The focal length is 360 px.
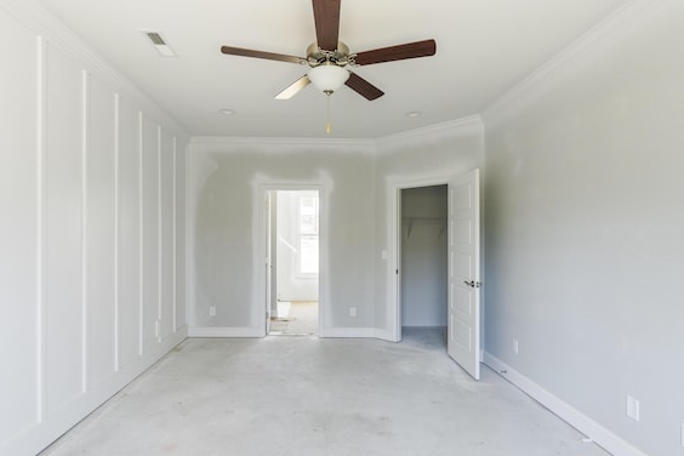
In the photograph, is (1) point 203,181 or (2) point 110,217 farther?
(1) point 203,181

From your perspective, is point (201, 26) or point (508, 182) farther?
point (508, 182)

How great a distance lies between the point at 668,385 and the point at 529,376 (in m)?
1.26

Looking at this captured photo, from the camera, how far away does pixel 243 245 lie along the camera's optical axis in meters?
4.80

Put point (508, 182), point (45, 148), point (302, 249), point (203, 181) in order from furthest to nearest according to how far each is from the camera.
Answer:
1. point (302, 249)
2. point (203, 181)
3. point (508, 182)
4. point (45, 148)

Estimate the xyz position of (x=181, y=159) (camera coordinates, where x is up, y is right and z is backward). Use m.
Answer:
(0.86, -2.03, -4.47)

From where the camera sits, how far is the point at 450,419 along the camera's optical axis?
2.70 metres

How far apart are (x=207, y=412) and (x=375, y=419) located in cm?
127

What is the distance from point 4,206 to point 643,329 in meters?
3.56

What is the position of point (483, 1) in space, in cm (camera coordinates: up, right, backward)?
(126, 78, -208)

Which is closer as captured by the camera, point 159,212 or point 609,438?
point 609,438

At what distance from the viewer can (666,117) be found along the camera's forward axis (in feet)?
6.56

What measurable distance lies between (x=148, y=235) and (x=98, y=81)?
4.82 feet

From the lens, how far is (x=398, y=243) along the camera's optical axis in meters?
4.70

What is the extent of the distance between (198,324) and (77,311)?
2391mm

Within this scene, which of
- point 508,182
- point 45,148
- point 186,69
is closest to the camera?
point 45,148

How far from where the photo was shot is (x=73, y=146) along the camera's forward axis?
2.41 meters

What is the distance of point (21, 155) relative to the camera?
1.96 meters

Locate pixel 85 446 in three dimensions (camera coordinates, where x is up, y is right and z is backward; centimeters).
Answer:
(-139, -163, -220)

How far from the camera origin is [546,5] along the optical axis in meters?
2.14

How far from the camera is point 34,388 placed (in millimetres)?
2035

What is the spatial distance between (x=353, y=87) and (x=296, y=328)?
385 centimetres

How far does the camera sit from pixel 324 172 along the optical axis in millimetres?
4905
